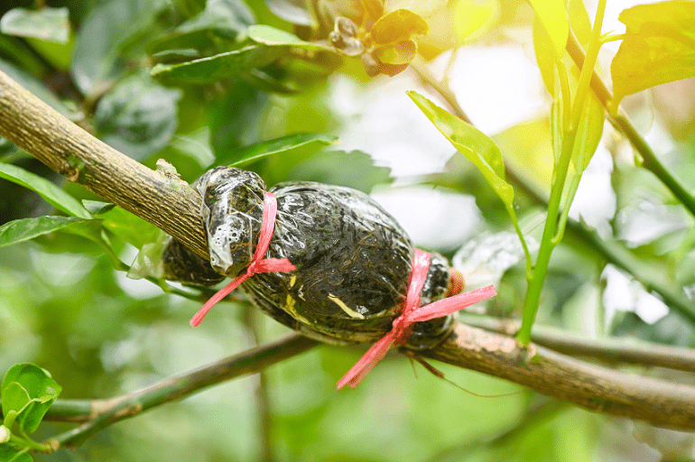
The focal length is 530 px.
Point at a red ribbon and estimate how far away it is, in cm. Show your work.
Location: (412, 318)
Opposite edges: (338, 384), (490, 285)
Size in pixels = sqrt((490 - 338)^2 + (384 - 285)^2) = 181 px
Real size ≈ 8.3 cm
Distance from the camera = focal length * real size / size in pixels = 530 * 8.3 / 181 = 24.3 cm
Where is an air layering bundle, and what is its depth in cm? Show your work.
Location: (321, 264)
Opposite edges: (202, 216), (451, 316)
Size in pixels = sqrt((451 - 202)^2 + (316 - 216)^2) = 268 px
Real size ≈ 11.6 cm
Distance from the camera = focal length * real size / size in pixels = 530 * 11.6 / 268 = 22.9 cm
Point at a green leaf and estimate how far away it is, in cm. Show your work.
Location: (236, 59)
Opposite edges: (152, 75), (325, 46)
Size in pixels = sqrt((325 - 152)^2 + (75 - 46)^2) = 175 px
Real size ≈ 8.6 cm
Distance from the camera = focal length * real size / size in pixels = 530 * 8.6 / 175 = 26.0 cm
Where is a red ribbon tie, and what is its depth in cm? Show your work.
Location: (255, 259)
Opposite edges: (196, 326), (275, 198)
Size in pixels = sqrt((275 - 196)^2 + (326 - 198)^2) = 150 px
Real size ≈ 6.0 cm
Distance from the camera = focal length * real size / size in pixels = 530 * 6.0 / 150 = 21.2 cm
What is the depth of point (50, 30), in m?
0.303
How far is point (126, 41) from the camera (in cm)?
33.0
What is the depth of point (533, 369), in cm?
27.5
